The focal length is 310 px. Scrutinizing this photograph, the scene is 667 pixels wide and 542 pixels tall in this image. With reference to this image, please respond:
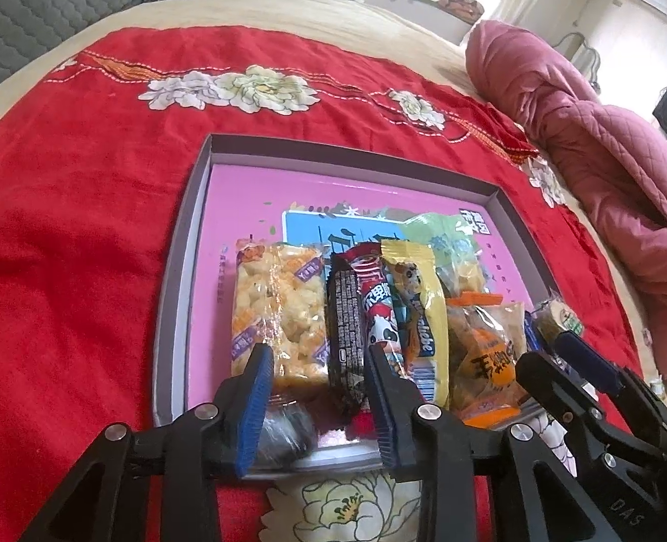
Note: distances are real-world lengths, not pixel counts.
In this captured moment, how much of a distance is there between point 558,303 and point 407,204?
15.8 cm

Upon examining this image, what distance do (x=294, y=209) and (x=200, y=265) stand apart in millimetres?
84

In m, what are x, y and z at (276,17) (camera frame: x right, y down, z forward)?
(-0.133, -0.627, 0.572)

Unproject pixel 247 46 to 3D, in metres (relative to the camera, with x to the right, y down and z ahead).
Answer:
(-0.129, -0.346, 0.374)

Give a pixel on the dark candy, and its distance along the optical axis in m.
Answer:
[284,428], 0.108 m

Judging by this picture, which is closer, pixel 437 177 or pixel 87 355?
pixel 87 355

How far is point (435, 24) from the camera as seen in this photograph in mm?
2006

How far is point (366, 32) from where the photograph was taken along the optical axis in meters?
0.70

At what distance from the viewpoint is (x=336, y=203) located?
0.24 metres

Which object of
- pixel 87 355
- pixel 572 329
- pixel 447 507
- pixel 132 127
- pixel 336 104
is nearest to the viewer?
pixel 447 507

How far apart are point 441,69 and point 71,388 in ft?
3.16

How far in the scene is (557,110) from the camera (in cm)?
52.4

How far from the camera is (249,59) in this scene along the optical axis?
354 millimetres

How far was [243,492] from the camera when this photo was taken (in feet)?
0.36

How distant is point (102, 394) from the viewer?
0.376 feet

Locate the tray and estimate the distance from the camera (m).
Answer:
(178, 290), 0.148 m

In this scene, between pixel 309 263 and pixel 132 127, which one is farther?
pixel 132 127

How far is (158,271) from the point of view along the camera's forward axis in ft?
0.52

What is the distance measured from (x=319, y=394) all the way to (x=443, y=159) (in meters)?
0.32
